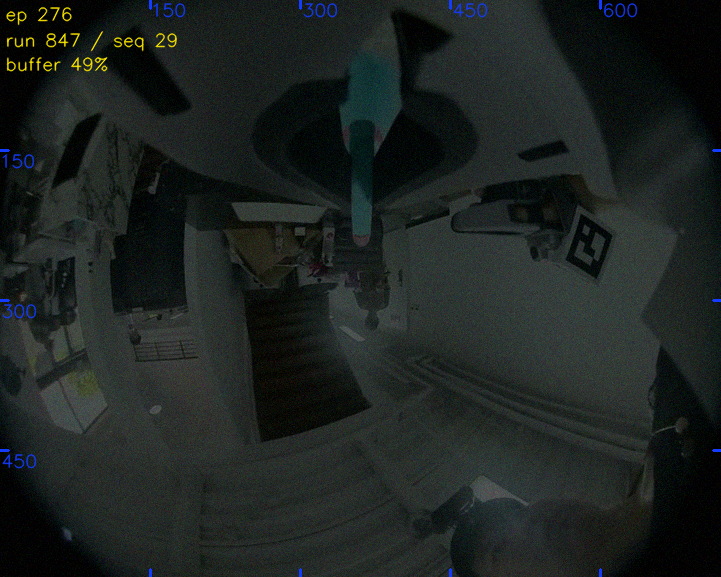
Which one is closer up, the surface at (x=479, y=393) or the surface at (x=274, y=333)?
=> the surface at (x=479, y=393)
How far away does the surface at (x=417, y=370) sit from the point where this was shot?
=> 2.25 meters
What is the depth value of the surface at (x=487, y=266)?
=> 1.76 meters
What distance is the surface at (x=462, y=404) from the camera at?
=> 1.76 meters
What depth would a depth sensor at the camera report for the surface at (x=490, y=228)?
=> 0.16 meters
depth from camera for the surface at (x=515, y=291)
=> 1.50 meters
